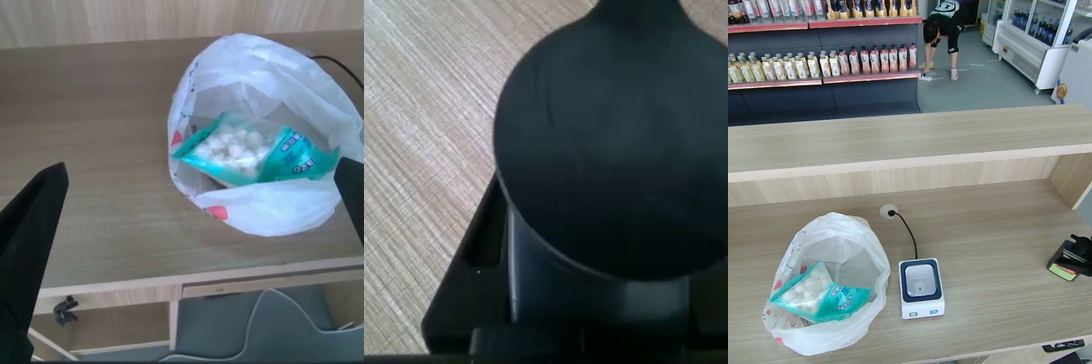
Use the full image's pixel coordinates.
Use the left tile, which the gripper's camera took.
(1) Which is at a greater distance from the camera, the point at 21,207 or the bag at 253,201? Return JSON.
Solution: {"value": "bag at 253,201"}
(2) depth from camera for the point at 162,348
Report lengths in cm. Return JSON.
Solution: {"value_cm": 99.1}
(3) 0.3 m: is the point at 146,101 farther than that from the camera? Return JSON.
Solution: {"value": true}
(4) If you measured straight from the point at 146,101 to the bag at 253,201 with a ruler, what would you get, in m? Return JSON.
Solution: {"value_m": 0.278}
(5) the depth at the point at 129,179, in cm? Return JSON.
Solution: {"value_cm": 47.3}
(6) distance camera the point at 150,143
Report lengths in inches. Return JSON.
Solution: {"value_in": 20.2}
